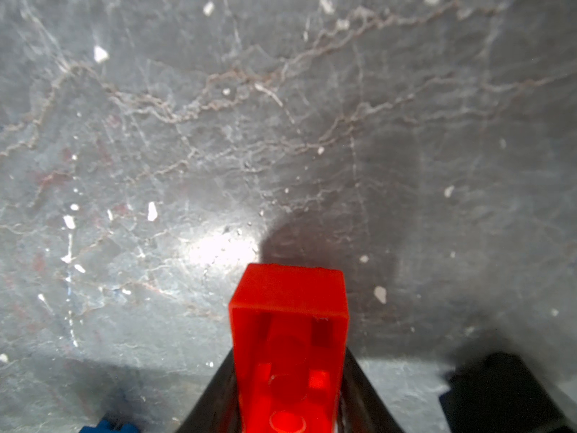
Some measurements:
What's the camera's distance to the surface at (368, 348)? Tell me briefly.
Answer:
9.7cm.
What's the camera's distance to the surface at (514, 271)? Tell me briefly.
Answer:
7.6cm.
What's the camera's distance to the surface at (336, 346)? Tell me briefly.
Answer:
7.0cm.
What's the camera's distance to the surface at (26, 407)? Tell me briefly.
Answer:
15.9cm.
